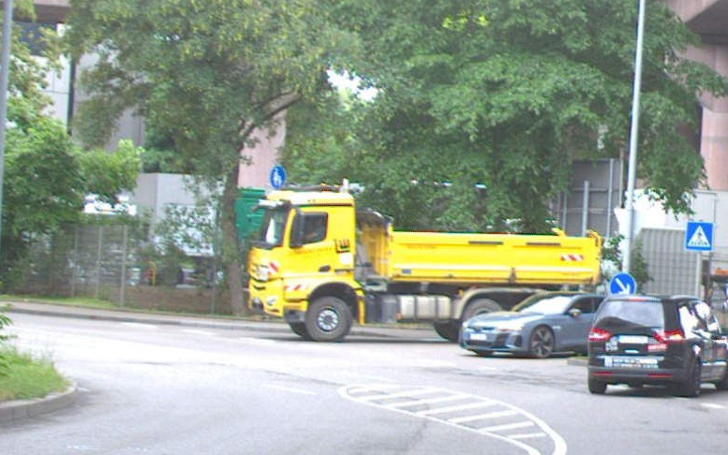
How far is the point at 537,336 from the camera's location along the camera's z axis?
6776 centimetres

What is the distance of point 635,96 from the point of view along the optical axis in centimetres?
7989

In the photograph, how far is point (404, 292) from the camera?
73673mm

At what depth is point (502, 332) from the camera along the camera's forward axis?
223 ft

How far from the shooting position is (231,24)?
264ft
